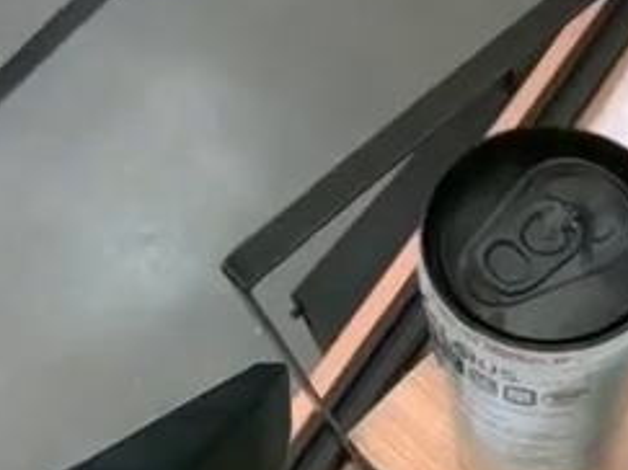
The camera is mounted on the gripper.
Could you work out the distance between the surface at column 143, row 58 and the far-end cans at column 551, row 306, in cm?

157.6 cm

Given the far-end cans at column 551, row 306 and the surface at column 554, row 9, return the one farther from the camera.

the surface at column 554, row 9

What depth does the camera see the surface at column 365, row 37 at, in cm?

158.5 cm

What depth would a depth sensor at the camera report for the surface at column 184, row 373, in cm?

130.9 cm

the depth at the surface at column 435, row 254, in cm?

17.1 cm

Estimate the real-world distance between the surface at column 593, row 83 and the surface at column 554, row 9. Report lengths in cm.

20.6 cm

